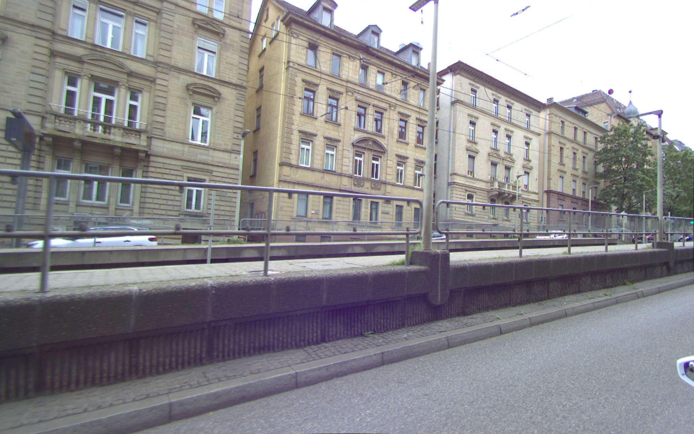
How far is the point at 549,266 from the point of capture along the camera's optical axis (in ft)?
21.6

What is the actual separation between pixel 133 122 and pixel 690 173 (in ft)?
210

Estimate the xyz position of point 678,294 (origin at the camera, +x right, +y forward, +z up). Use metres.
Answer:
(7.24, 7.84, -1.59)

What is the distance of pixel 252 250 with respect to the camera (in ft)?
38.0

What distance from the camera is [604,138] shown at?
150 feet

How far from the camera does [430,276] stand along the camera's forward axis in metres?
4.84

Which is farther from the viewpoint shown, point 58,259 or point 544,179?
point 544,179

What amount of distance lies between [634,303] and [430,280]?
5022 millimetres

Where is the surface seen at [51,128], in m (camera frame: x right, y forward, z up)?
(-13.83, 16.52, 4.06)

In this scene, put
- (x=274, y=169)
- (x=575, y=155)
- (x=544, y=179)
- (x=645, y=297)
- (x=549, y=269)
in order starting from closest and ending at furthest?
(x=549, y=269), (x=645, y=297), (x=274, y=169), (x=544, y=179), (x=575, y=155)

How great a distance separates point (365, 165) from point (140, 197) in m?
15.4

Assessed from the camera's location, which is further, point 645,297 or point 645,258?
point 645,258

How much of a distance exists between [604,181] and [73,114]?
205 feet

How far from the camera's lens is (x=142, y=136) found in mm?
18645

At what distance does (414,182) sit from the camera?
109ft

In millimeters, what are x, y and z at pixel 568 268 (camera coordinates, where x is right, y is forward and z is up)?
(4293, 7002, -923)

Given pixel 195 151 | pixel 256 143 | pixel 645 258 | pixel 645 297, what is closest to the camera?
pixel 645 297

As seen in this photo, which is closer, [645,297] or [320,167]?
[645,297]

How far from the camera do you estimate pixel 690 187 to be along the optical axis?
46.9 metres

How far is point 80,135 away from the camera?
1707 centimetres

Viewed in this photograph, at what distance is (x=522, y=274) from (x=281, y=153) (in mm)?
19930

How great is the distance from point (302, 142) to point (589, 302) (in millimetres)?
21249

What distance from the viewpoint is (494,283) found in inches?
228
